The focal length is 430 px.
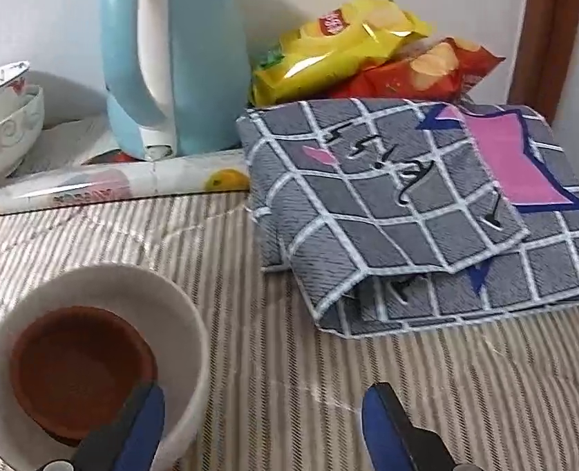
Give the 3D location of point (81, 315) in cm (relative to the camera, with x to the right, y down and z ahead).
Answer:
(-10.5, 3.9, 19.3)

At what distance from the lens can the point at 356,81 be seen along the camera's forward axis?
1.252 ft

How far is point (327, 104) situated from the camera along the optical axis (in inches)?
12.45

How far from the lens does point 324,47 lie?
37.7cm

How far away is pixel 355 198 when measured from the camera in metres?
0.273

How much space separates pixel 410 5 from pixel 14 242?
0.490 meters

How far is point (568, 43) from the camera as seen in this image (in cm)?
40.2

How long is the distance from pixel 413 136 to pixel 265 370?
0.197m

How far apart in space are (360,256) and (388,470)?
0.142 metres

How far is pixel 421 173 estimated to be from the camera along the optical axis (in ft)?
0.978

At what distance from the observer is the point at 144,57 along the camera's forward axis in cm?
30.0

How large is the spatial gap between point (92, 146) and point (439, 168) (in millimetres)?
352

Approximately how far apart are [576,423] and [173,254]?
304 millimetres

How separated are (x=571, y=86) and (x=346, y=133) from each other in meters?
0.356

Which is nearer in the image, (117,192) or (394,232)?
(394,232)

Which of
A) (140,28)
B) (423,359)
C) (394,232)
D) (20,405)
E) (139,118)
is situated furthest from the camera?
(139,118)

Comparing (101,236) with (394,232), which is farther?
(101,236)

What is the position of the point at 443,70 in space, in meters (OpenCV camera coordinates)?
(0.125, -0.135, 0.311)

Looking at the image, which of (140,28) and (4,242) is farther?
(4,242)

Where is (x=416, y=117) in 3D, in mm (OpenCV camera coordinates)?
(95, -90, 302)

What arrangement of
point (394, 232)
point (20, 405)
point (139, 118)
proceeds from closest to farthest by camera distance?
point (20, 405) → point (394, 232) → point (139, 118)

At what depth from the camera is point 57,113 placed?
48.2cm

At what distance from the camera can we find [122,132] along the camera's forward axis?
1.222 feet
